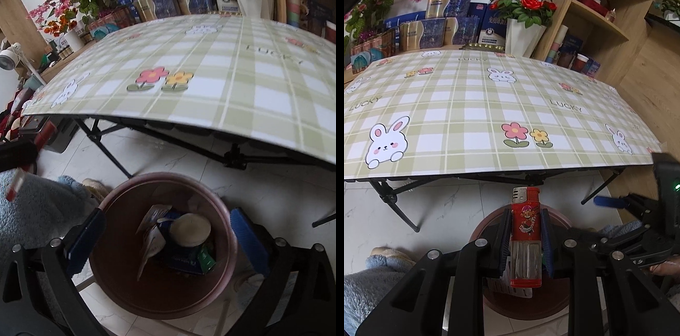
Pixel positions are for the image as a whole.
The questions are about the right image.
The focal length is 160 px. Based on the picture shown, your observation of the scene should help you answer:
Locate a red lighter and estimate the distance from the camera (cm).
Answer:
[526, 233], 11.3 cm

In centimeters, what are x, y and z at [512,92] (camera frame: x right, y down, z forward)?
(-0.1, -16.0, 31.4)

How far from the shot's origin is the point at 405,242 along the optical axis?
0.49m

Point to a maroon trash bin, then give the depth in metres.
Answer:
(559, 220), 0.345 metres

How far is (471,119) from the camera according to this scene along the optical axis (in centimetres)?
23.4

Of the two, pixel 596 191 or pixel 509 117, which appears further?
pixel 596 191

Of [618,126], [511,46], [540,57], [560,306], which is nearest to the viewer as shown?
[560,306]

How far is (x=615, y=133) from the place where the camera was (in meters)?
0.34

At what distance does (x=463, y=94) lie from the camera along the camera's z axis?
0.27 metres

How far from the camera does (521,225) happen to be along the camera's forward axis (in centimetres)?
11.7

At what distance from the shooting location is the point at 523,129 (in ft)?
0.81

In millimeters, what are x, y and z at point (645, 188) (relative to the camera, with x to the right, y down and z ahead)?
(726, 108, 643)

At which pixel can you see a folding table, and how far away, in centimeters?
(479,108), 25.5 centimeters

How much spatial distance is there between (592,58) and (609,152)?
0.89 m

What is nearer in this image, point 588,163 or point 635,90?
point 588,163

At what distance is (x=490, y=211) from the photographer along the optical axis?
0.67 meters

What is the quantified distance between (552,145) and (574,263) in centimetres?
20.4

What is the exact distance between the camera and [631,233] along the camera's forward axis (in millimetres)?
118

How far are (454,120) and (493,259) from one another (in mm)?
210

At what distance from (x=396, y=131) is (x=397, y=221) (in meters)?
0.54
